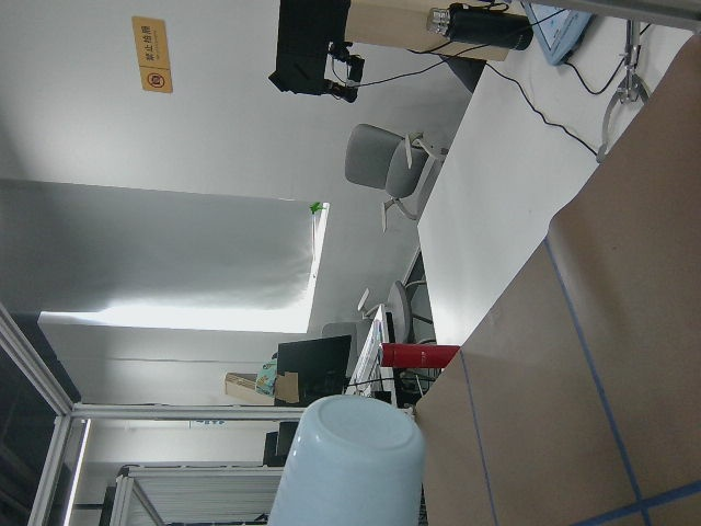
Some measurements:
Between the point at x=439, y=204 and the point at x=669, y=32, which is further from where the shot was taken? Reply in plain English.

Probably the point at x=439, y=204.

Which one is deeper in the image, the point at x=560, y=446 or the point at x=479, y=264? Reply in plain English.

It's the point at x=479, y=264.

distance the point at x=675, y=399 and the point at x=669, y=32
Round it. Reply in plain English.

The distance is about 0.52 m.

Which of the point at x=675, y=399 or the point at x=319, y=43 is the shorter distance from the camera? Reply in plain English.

It looks like the point at x=675, y=399 is nearer.

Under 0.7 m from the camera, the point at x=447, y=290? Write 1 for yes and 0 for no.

0

